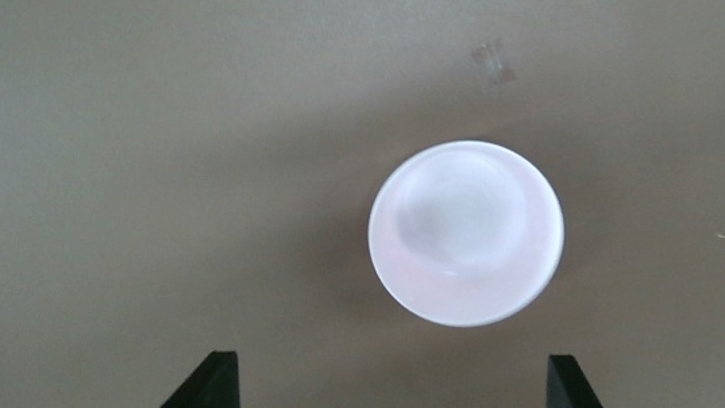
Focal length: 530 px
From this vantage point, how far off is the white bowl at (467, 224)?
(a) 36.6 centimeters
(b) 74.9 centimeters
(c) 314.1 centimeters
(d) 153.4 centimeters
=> (a) 36.6 centimeters
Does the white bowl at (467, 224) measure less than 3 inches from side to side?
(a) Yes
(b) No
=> (b) No
